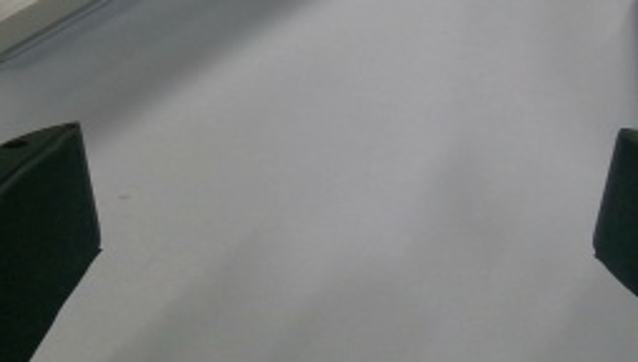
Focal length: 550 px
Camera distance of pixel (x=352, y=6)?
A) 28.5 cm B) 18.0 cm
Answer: B
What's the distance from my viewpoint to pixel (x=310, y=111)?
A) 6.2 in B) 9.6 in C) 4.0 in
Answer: A
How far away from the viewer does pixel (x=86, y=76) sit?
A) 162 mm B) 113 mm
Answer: A
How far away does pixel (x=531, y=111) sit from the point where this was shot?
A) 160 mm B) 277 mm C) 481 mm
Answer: A
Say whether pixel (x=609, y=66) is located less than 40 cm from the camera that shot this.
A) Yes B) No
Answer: A
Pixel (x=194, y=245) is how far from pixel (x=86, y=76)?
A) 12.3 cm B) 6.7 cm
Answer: B
